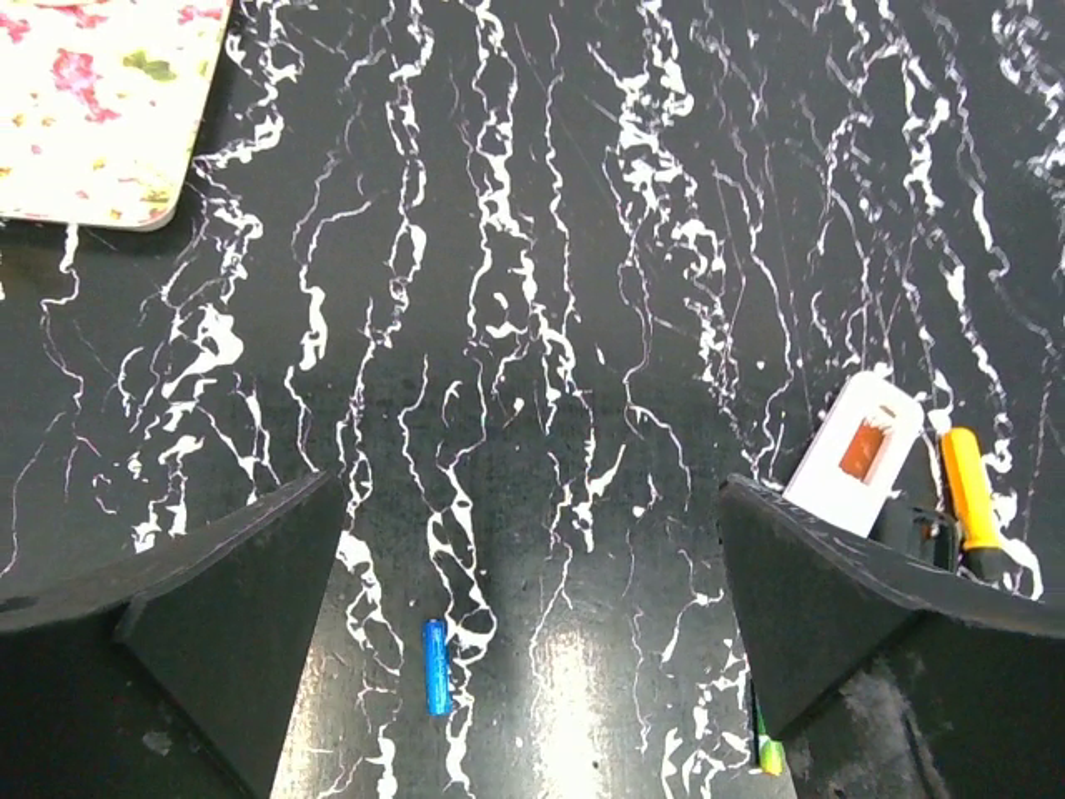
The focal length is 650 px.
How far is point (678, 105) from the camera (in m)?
0.471
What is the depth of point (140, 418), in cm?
34.4
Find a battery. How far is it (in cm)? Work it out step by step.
Pixel: (435, 633)
Opposite edges: (434, 619), (440, 714)
Apparent size = sqrt((440 - 434)^2 + (714 - 619)^2) = 95 px
Actual size: about 4.4 cm
Distance = focal length * actual size / apparent size = 650 * 4.4 / 95 = 30.1 cm
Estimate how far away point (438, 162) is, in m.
0.426
